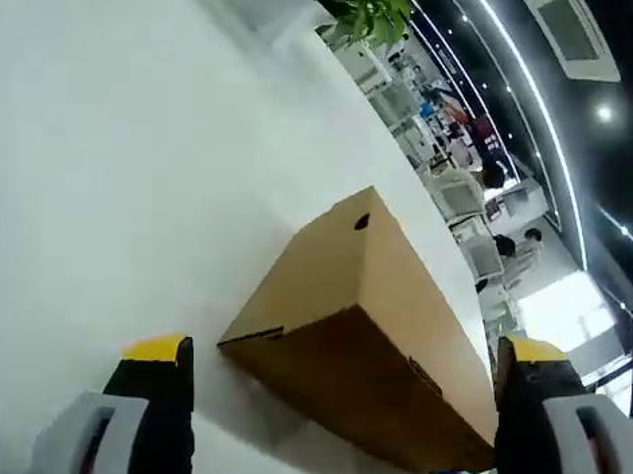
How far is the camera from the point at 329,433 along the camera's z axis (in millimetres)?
195

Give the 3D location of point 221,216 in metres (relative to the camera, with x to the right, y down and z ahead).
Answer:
(-0.076, -0.015, 0.216)

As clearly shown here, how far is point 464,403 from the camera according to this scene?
0.502 ft

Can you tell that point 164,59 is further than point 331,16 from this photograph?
No

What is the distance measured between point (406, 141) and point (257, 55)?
2.830 meters

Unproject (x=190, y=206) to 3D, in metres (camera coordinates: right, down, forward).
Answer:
(-0.094, -0.021, 0.195)

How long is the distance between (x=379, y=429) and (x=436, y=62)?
6.820m

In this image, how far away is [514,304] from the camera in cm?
392.0

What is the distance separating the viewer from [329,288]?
0.136 metres

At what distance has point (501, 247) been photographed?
2760 millimetres

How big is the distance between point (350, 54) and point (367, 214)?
3.117 m

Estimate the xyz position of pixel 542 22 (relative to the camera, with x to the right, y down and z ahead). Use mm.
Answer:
(2020, -1934, 1366)

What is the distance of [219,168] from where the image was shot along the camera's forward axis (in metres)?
0.234

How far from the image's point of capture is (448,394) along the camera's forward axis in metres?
0.137

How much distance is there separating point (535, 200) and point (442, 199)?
4.876 meters

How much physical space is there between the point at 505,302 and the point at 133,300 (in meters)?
4.770

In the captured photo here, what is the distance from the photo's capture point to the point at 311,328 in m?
0.122

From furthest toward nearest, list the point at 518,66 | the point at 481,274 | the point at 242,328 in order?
the point at 518,66
the point at 481,274
the point at 242,328

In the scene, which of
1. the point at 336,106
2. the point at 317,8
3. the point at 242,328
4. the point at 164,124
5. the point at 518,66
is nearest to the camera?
the point at 242,328

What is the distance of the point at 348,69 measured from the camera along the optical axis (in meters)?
2.684

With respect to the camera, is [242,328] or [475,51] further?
[475,51]

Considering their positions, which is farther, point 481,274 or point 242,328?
point 481,274

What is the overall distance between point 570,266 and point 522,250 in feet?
9.692
